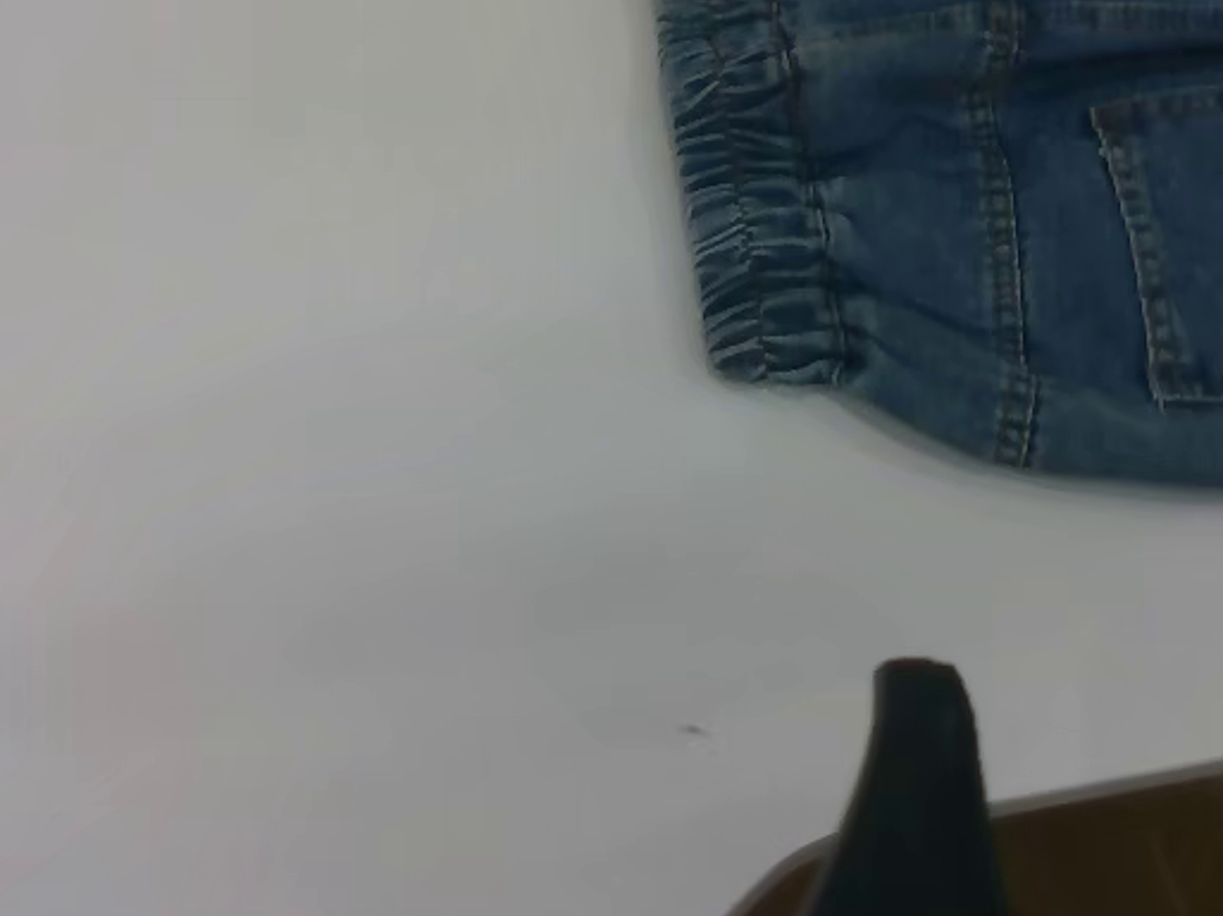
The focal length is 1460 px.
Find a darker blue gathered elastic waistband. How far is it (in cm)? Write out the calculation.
Location: (728, 67)
Endpoints: (672, 121), (795, 101)
Size in the image = sqrt((795 - 672)^2 + (121 - 101)^2) = 125 px
Real size ≈ 4.1 cm
Depth = focal length * real size / size in the image = 1460 * 4.1 / 125 = 47.9 cm
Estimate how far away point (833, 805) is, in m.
0.39
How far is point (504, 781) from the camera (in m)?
0.39
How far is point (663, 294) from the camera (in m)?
0.48
